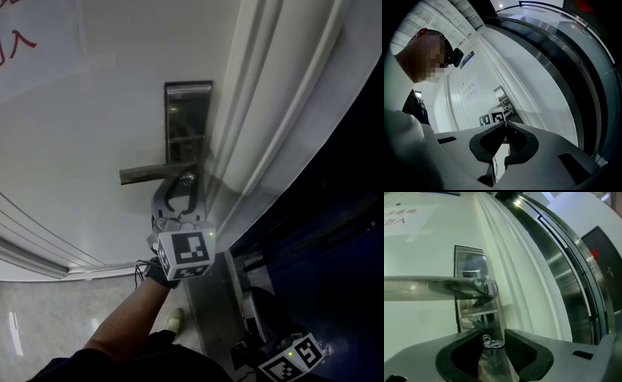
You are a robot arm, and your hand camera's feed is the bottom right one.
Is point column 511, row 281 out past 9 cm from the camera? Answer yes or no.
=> yes
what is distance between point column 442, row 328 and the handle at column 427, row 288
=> 6.1 cm
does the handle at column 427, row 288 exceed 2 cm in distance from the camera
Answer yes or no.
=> yes
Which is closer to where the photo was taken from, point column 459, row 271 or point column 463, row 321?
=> point column 463, row 321
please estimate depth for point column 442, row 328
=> 8.0 cm
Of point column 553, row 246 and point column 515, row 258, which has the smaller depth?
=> point column 515, row 258
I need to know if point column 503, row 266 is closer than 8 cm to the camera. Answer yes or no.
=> no
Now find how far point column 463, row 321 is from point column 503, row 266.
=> 11.9 cm
